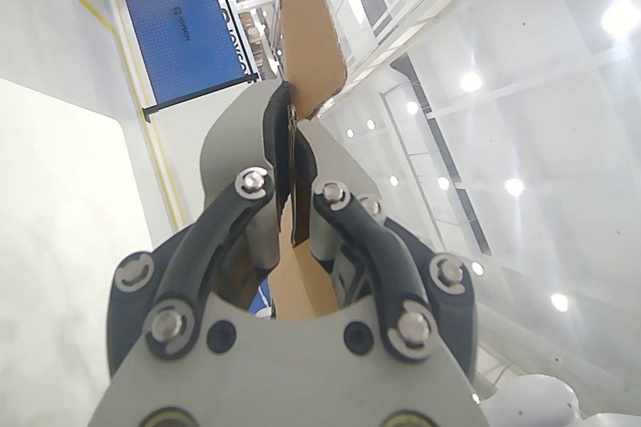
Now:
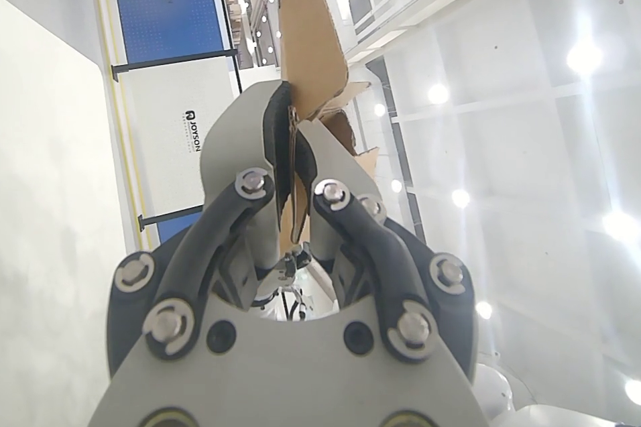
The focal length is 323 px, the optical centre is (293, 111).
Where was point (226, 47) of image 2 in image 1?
[249, 72]
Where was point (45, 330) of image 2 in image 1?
[89, 387]
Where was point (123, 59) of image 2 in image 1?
[152, 101]
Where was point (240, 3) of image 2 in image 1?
[257, 25]
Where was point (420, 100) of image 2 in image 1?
[453, 91]
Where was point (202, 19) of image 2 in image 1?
[220, 50]
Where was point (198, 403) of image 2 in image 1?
on the gripper
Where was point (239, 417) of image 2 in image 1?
on the gripper
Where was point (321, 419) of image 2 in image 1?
on the gripper
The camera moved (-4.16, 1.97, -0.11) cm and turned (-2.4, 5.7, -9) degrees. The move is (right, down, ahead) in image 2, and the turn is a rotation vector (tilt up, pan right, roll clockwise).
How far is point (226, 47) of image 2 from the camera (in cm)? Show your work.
Same point in image 1: (249, 72)
Lens distortion: small
With the camera's turn undone = (249, 72) rotated by (2.4, -5.7, 9) degrees = (223, 48)
Disparity in x = 223 − 226 = -3 px, too small to triangulate
Estimated depth ≈ 318.3 cm
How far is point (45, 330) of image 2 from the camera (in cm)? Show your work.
Same point in image 1: (89, 387)
Lens distortion: too large to triangulate
Estimated depth ≈ 31.7 cm
